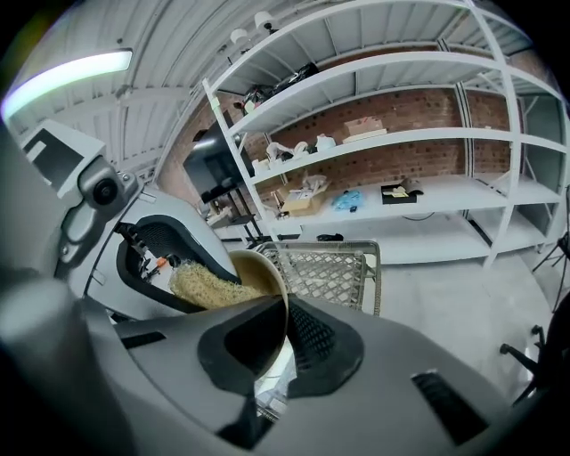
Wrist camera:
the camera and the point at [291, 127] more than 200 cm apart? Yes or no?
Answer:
no
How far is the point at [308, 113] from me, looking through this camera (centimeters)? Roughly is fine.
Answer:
96 cm
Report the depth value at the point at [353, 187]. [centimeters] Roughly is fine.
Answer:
122 cm
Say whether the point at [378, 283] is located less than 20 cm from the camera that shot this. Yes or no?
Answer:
no
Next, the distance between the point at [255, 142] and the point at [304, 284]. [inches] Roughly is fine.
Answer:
61 in
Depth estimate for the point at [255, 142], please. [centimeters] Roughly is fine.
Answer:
136 cm
